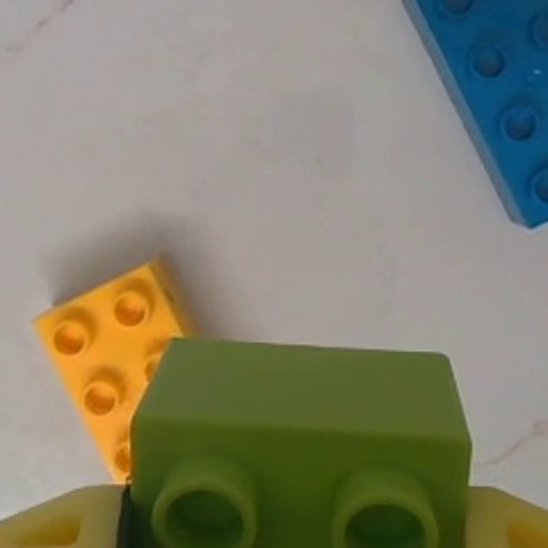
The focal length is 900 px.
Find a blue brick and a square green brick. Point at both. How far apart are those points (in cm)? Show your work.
Blue brick: at (528, 71), depth ~ 20.6 cm
Square green brick: at (295, 478), depth ~ 8.2 cm
Gap across the image ~ 8.0 cm
Depth gap = 20.6 - 8.2 = 12.4 cm
Distance = sqrt(gap across the image**2 + depth gap**2) = sqrt(8.0**2 + 12.4**2) = 14.8 cm
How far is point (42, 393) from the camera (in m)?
0.236
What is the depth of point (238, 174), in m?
0.229
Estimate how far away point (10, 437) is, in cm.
23.7
